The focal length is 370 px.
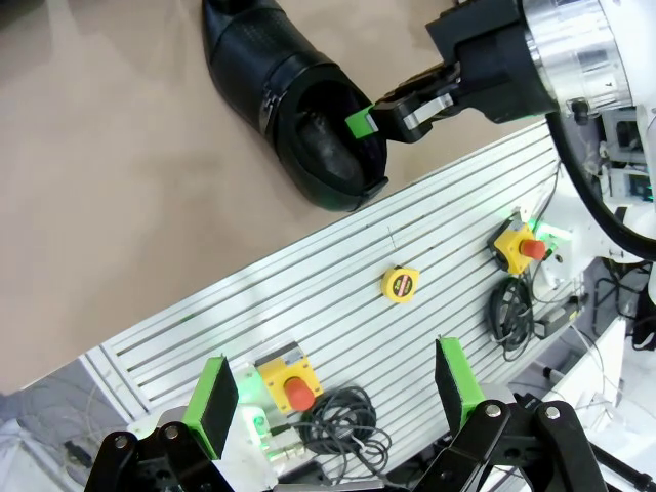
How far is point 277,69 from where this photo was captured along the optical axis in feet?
0.91

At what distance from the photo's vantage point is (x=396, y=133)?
0.25 m

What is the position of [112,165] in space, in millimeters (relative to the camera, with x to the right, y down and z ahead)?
(-211, -84, 313)

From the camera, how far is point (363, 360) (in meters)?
0.64

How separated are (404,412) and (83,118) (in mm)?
733

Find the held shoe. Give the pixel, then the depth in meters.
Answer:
[296,112], 0.289 meters

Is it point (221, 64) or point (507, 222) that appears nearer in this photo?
point (221, 64)

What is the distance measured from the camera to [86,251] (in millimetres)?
318

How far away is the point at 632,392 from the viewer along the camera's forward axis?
2.04m

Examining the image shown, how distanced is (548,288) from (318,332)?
0.56 m

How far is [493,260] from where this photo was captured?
71.0 centimetres

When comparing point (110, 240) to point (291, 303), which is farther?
point (291, 303)

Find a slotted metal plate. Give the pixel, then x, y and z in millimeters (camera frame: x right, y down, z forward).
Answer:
(410, 257), at (139, 10, 630)

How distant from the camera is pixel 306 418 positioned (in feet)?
1.95

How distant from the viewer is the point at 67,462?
3.750 ft

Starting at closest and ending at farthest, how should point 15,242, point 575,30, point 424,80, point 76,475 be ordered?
1. point 575,30
2. point 424,80
3. point 15,242
4. point 76,475

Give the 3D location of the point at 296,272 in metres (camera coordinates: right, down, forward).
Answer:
(-0.049, 0.031, 0.560)

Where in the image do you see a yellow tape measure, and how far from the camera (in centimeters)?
(400, 284), 60.6 centimeters

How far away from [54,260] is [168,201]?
0.14 metres

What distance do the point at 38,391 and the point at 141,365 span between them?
1103 millimetres
